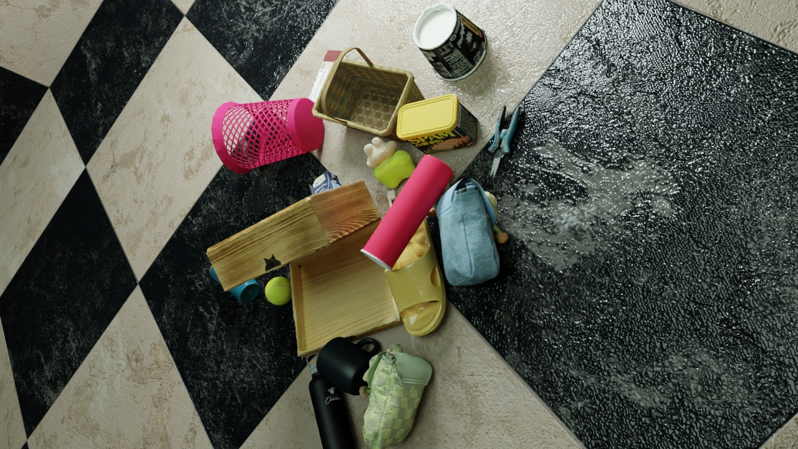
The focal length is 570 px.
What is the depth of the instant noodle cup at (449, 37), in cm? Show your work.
Edges: (421, 14), (476, 69)
Real size ≈ 16.3 cm
Apparent size = √((476 - 421)² + (69 - 14)²) = 78 px
Depth = focal length · real size / apparent size = 570 · 16.3 / 78 = 119.1 cm
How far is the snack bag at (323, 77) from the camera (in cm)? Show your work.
Edges: (334, 50), (309, 99)
Real size ≈ 14.2 cm
Apparent size = √((334 - 309)² + (99 - 50)²) = 55 px
Depth = focal length · real size / apparent size = 570 · 14.2 / 55 = 147.2 cm
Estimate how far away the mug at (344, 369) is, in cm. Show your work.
Edges: (319, 351), (379, 351)
Real size ≈ 11.8 cm
Apparent size = 379 - 319 = 60 px
Depth = focal length · real size / apparent size = 570 · 11.8 / 60 = 112.1 cm
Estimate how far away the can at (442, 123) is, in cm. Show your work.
Edges: (396, 123), (478, 123)
Real size ≈ 16.5 cm
Apparent size = 478 - 396 = 82 px
Depth = focal length · real size / apparent size = 570 · 16.5 / 82 = 114.7 cm
